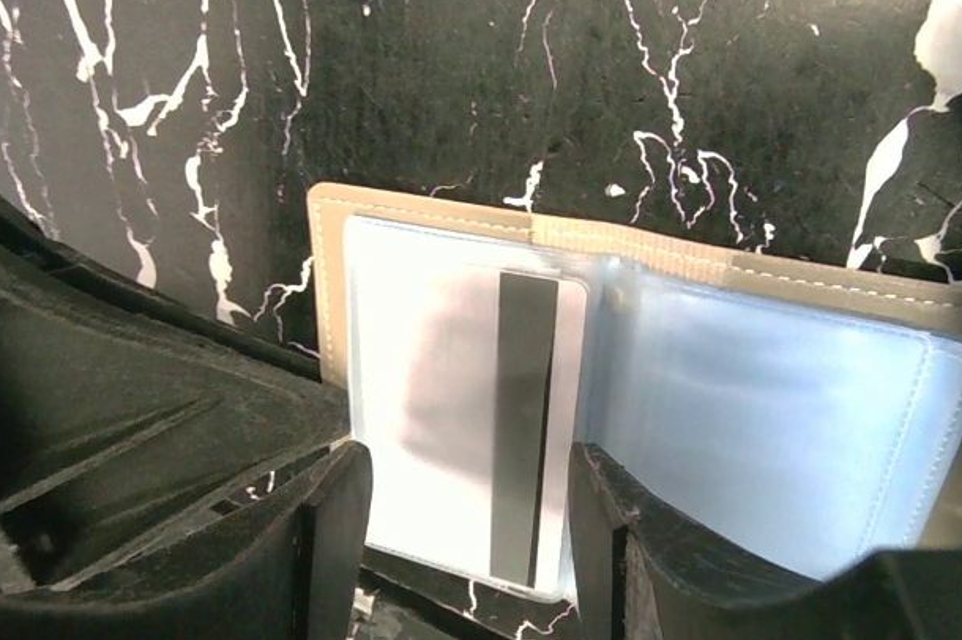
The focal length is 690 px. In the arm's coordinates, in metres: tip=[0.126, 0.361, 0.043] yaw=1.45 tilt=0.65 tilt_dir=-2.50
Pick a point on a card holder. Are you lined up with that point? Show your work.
Card holder: at (776, 379)
Going straight down, the gripper lands at: (497, 427)
Offset right in the image ≈ 0.059 m
Offset up in the image ≈ 0.022 m
Image right, in the arm's axes = (cos(yaw), sin(yaw)) = (cos(1.45), sin(1.45)) = (0.121, 0.993)
Image up, in the arm's axes = (-sin(yaw), cos(yaw)) = (-0.993, 0.121)
Move = offset right · image right + offset up · image up = 0.059 · (0.121, 0.993) + 0.022 · (-0.993, 0.121) = (-0.015, 0.061) m
New position = tip + move = (0.126, 0.361) + (-0.015, 0.061) = (0.111, 0.422) m
Distance to move = √((-0.015)² + 0.061²) = 0.063 m
Lined up (within 0.02 m)? 0.063 ≥ 0.02, so no
